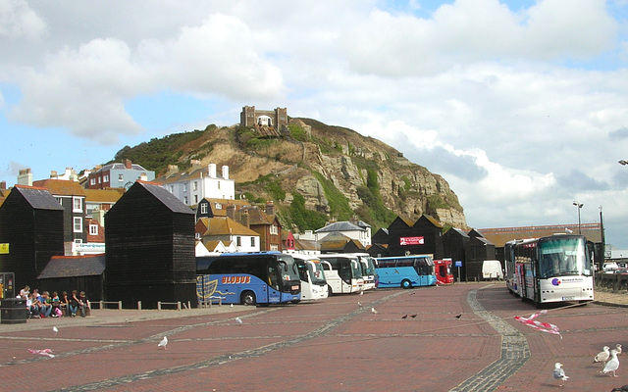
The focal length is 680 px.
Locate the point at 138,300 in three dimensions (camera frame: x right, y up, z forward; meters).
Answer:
(-9.42, -5.62, 36.81)

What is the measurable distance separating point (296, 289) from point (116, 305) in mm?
10072

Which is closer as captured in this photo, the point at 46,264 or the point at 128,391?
the point at 128,391

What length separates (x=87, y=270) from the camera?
3800 cm

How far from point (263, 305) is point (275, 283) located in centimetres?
223

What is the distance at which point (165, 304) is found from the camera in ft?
117

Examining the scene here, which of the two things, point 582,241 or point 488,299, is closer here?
point 582,241

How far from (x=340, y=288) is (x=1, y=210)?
2448cm

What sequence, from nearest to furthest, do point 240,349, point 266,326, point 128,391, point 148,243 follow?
1. point 128,391
2. point 240,349
3. point 266,326
4. point 148,243

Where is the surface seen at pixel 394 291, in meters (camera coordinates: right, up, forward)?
(6.55, -7.74, 55.41)

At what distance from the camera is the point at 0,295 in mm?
34406

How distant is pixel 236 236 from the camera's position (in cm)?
7556

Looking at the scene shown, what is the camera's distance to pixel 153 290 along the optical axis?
3650cm

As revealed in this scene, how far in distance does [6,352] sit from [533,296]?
70.2ft

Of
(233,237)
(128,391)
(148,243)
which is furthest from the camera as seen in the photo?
(233,237)

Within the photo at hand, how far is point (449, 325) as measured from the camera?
22.6m

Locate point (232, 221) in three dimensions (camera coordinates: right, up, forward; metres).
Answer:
(-9.28, -2.94, 77.50)

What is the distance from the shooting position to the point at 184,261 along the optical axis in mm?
36594

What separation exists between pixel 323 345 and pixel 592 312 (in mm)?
13307

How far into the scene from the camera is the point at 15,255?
125 feet

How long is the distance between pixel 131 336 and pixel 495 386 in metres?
14.1

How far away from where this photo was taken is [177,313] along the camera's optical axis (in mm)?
32969

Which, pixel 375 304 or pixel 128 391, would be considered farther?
pixel 375 304
